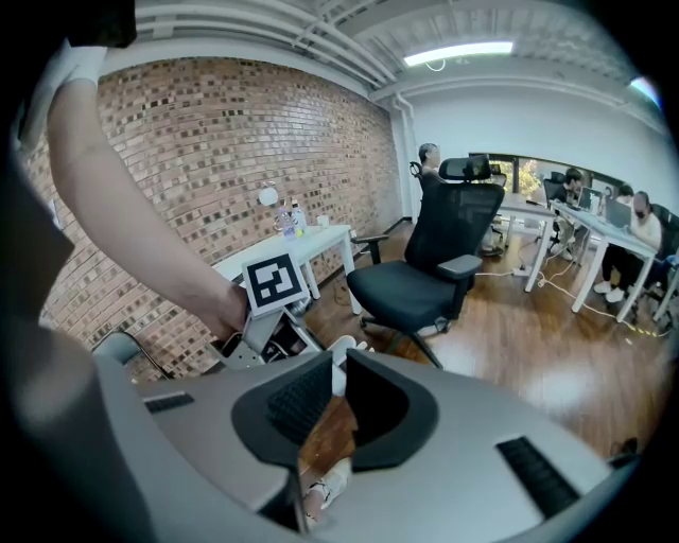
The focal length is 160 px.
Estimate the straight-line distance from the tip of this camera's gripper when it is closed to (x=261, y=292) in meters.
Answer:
0.097

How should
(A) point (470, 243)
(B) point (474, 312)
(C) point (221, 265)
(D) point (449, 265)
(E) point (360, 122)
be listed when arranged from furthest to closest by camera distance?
1. (E) point (360, 122)
2. (B) point (474, 312)
3. (C) point (221, 265)
4. (A) point (470, 243)
5. (D) point (449, 265)

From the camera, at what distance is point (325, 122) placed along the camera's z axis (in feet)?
4.483

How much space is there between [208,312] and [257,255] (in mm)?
747

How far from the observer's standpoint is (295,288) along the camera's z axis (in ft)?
0.553

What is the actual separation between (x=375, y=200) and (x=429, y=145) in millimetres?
1135

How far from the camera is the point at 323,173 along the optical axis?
1.497 m

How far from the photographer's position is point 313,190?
4.754 ft

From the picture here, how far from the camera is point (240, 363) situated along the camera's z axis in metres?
0.153

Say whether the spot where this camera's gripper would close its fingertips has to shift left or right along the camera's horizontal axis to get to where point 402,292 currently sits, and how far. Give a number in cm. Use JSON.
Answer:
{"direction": "right", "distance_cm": 29.7}

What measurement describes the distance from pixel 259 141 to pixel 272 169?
0.245 metres

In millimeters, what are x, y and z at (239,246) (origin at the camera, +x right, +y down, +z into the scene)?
(-723, -158, 1042)

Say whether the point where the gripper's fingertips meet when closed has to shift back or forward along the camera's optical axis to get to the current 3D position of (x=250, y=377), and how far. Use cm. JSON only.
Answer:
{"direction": "back", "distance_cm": 4.6}

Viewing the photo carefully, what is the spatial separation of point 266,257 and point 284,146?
145.2 centimetres

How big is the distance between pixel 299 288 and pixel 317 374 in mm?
98

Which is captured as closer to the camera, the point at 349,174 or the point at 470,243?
the point at 470,243

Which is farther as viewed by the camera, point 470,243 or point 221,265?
point 221,265

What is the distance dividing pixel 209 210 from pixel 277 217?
52.0 centimetres

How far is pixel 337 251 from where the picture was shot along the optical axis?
6.193ft

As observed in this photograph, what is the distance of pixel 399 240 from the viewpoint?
2447 millimetres

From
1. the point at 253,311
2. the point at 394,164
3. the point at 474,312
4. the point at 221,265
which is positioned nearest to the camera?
the point at 253,311

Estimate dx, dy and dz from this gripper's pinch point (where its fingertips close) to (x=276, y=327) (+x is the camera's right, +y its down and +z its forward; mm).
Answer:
(-66, 15, 65)

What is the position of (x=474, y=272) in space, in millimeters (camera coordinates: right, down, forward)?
(436, 12, 421)

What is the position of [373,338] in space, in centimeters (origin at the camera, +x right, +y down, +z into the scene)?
(25.1, 50.7, 107.5)

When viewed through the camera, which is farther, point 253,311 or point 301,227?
point 301,227

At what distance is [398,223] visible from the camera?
10.245 ft

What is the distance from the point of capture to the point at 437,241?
82.8cm
